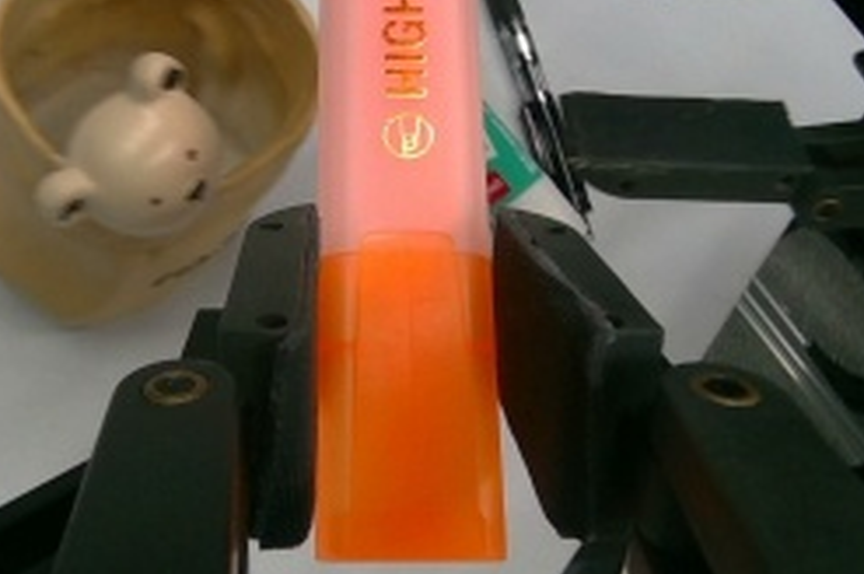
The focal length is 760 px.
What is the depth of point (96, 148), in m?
0.131
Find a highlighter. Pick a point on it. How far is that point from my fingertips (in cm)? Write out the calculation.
Where the fingertips would meet: at (421, 280), depth ≈ 11.2 cm
Highlighter: at (407, 383), depth ≈ 9.1 cm
Ahead = object depth - fingertip depth = 9.1 - 11.2 = -2.1 cm
Right of the fingertips ≈ -0.3 cm
Down from the fingertips ≈ 1.2 cm
Distance = √(ahead² + right² + down²) = √((-2.1)² + (-0.3)² + 1.2²) = 2.4 cm
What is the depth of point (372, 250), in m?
0.094
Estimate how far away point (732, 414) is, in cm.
6.9
